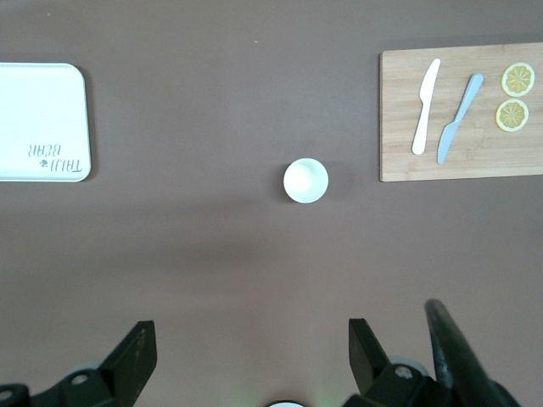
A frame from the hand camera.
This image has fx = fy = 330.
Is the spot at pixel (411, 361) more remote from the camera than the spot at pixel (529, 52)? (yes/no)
Yes.

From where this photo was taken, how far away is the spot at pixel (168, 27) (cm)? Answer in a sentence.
Measured from the camera, the spot at pixel (168, 27) is 60.1cm away.

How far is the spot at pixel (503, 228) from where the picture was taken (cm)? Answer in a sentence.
The z-distance from the camera to the spot at pixel (503, 228) is 65.4cm.

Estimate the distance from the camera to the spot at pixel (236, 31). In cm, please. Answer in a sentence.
The distance from the camera to the spot at pixel (236, 31) comes out to 60.1cm.

